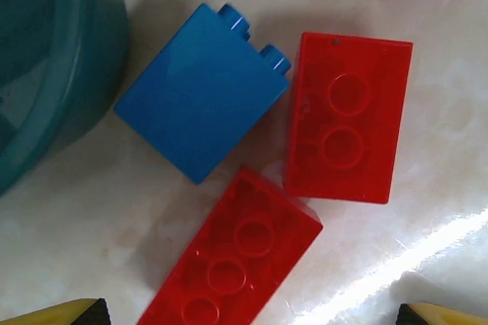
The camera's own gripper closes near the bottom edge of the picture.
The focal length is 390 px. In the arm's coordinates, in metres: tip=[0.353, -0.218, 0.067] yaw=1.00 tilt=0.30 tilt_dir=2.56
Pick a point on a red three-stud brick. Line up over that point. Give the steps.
Red three-stud brick: at (233, 271)
Going straight down, the gripper lands at: (253, 269)
Gap right in the image ≈ -0.006 m
Gap up in the image ≈ -0.002 m
Image right, in the arm's axes = (cos(yaw), sin(yaw)) = (cos(1.00), sin(1.00)) = (0.540, 0.841)
Image up, in the arm's axes = (-sin(yaw), cos(yaw)) = (-0.841, 0.540)
Move = gap right * image right + gap up * image up = -0.006 * (0.540, 0.841) + (-0.002) * (-0.841, 0.540) = (-0.002, -0.006) m
New position = tip + move = (0.353, -0.218) + (-0.002, -0.006) = (0.351, -0.224) m
Length of the move = sqrt((-0.002)^2 + (-0.006)^2) = 0.006 m
Lined up to begin with (within 0.02 m)? 0.006 < 0.02, so yes
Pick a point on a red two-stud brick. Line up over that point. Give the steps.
Red two-stud brick: at (347, 118)
Going straight down, the gripper lands at: (253, 269)
Gap right in the image ≈ 0.027 m
Gap up in the image ≈ 0.048 m
Image right, in the arm's axes = (cos(yaw), sin(yaw)) = (cos(1.00), sin(1.00)) = (0.540, 0.841)
Image up, in the arm's axes = (-sin(yaw), cos(yaw)) = (-0.841, 0.540)
Move = gap right * image right + gap up * image up = 0.027 * (0.540, 0.841) + 0.048 * (-0.841, 0.540) = (-0.026, 0.049) m
New position = tip + move = (0.353, -0.218) + (-0.026, 0.049) = (0.327, -0.169) m
Length of the move = sqrt((-0.026)^2 + 0.049^2) = 0.055 m
Lined up to begin with (within 0.02 m)? 0.055 >= 0.02, so no
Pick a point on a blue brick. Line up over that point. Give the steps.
Blue brick: at (202, 92)
Going straight down, the gripper lands at: (253, 269)
Gap right in the image ≈ -0.014 m
Gap up in the image ≈ 0.055 m
Image right, in the arm's axes = (cos(yaw), sin(yaw)) = (cos(1.00), sin(1.00)) = (0.540, 0.841)
Image up, in the arm's axes = (-sin(yaw), cos(yaw)) = (-0.841, 0.540)
Move = gap right * image right + gap up * image up = -0.014 * (0.540, 0.841) + 0.055 * (-0.841, 0.540) = (-0.054, 0.018) m
New position = tip + move = (0.353, -0.218) + (-0.054, 0.018) = (0.299, -0.200) m
Length of the move = sqrt((-0.054)^2 + 0.018^2) = 0.057 m
Lined up to begin with (within 0.02 m)? 0.057 >= 0.02, so no
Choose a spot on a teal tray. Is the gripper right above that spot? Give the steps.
Teal tray: at (68, 86)
Going straight down, the gripper lands at: (253, 269)
Gap right in the image ≈ -0.035 m
Gap up in the image ≈ 0.053 m
Image right, in the arm's axes = (cos(yaw), sin(yaw)) = (cos(1.00), sin(1.00)) = (0.540, 0.841)
Image up, in the arm's axes = (-sin(yaw), cos(yaw)) = (-0.841, 0.540)
Move = gap right * image right + gap up * image up = -0.035 * (0.540, 0.841) + 0.053 * (-0.841, 0.540) = (-0.063, -0.001) m
New position = tip + move = (0.353, -0.218) + (-0.063, -0.001) = (0.290, -0.219) m
Length of the move = sqrt((-0.063)^2 + (-0.001)^2) = 0.063 m
Lined up (within 0.02 m)? 0.063 >= 0.02, so no
